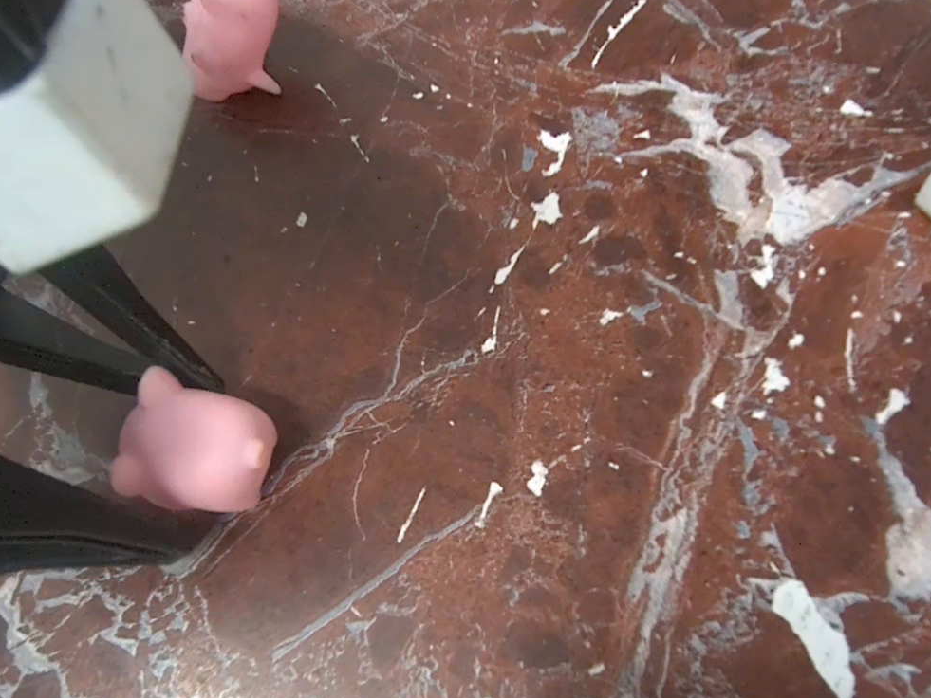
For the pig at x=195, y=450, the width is 4.0 cm.
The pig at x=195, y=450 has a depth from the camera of 16.8 cm.
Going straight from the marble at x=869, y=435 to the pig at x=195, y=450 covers 17.3 cm.
